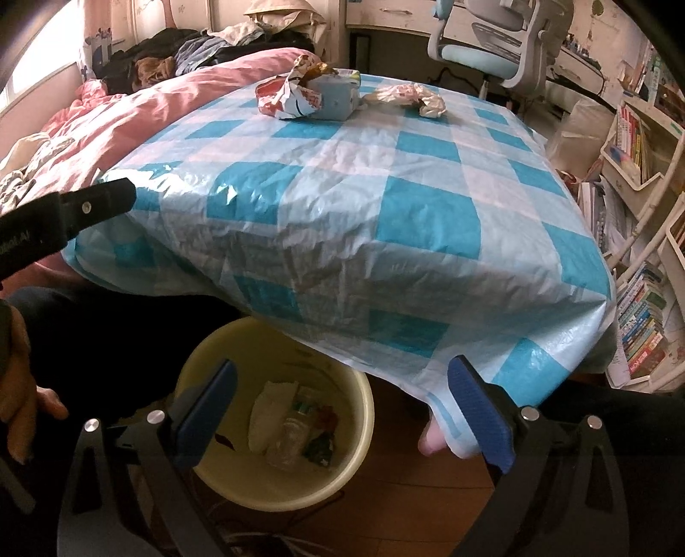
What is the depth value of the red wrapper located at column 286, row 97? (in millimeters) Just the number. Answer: 194
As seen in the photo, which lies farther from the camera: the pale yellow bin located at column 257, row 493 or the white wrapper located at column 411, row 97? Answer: white wrapper
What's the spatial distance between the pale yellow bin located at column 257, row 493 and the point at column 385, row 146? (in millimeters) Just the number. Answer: 350
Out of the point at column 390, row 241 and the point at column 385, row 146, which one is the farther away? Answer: point at column 385, row 146
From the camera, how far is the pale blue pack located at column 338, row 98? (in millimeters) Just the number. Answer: 213
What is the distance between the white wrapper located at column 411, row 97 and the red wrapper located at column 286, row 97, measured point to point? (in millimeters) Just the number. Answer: 149
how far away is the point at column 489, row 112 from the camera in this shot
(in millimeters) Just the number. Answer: 314
